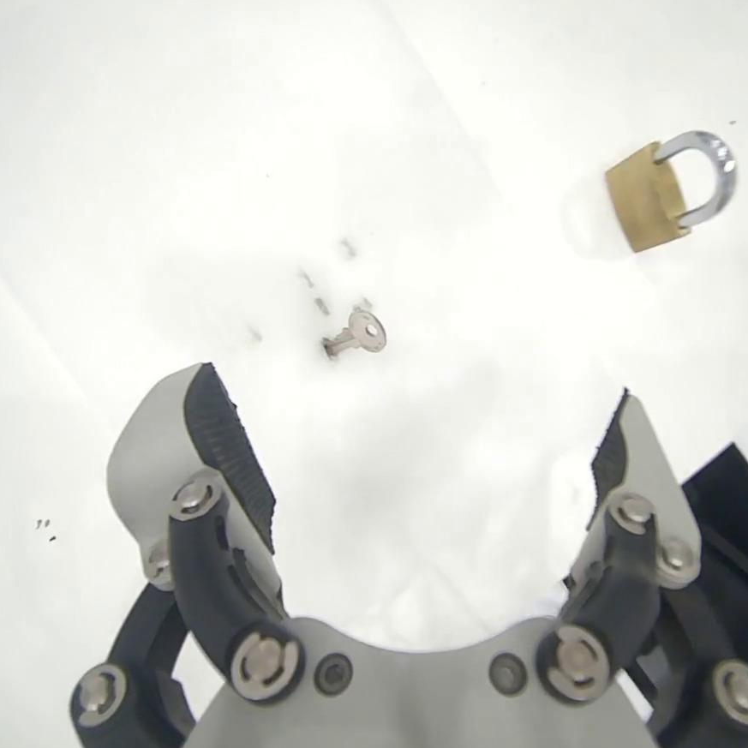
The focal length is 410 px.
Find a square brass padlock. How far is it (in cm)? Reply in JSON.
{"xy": [647, 199], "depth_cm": 18.9}
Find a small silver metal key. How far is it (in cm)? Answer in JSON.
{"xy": [358, 334], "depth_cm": 19.0}
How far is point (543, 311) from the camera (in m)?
0.210
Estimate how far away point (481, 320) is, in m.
0.205
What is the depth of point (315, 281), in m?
0.188
